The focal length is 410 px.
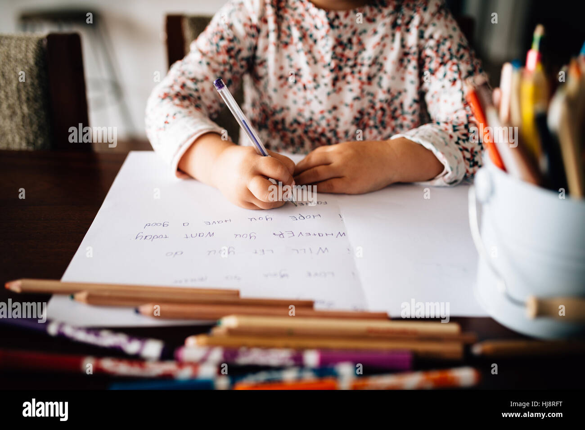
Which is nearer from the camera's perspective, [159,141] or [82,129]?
[159,141]

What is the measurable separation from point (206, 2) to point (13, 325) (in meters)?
1.74

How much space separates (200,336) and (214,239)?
15 centimetres

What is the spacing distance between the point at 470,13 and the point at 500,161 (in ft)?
5.57

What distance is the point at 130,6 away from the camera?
67.3 inches

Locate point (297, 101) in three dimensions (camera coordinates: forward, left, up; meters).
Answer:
(0.70, -0.01, 0.19)

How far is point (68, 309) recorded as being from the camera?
0.96 ft

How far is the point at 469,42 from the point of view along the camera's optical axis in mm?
771

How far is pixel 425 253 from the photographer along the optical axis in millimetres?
375

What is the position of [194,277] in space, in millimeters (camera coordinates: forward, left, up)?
(331, 79, -50)

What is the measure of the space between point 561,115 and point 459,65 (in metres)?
0.43

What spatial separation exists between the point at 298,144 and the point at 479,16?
137 cm

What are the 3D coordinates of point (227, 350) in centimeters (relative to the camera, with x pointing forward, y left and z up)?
(25, 4, -8)

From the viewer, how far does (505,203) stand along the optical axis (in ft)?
0.89

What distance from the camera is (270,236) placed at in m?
0.39

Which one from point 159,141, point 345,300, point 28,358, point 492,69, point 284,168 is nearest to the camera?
point 28,358

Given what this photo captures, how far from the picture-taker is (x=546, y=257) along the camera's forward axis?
26cm

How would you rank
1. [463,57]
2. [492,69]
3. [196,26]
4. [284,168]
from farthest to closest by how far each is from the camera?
[492,69] → [196,26] → [463,57] → [284,168]

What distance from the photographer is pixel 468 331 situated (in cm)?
29

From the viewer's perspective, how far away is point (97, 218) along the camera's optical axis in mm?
415

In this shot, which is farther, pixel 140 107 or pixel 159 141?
pixel 140 107

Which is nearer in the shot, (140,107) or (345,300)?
(345,300)
